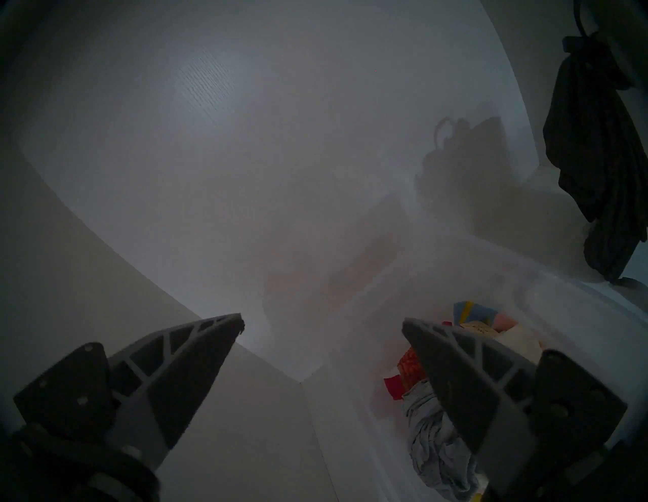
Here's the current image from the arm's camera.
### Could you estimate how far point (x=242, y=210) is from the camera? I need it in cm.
44.9 cm

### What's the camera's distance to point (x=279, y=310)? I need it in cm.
55.1 cm

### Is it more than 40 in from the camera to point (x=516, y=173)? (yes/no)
no

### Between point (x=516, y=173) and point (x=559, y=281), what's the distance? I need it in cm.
36.5 cm

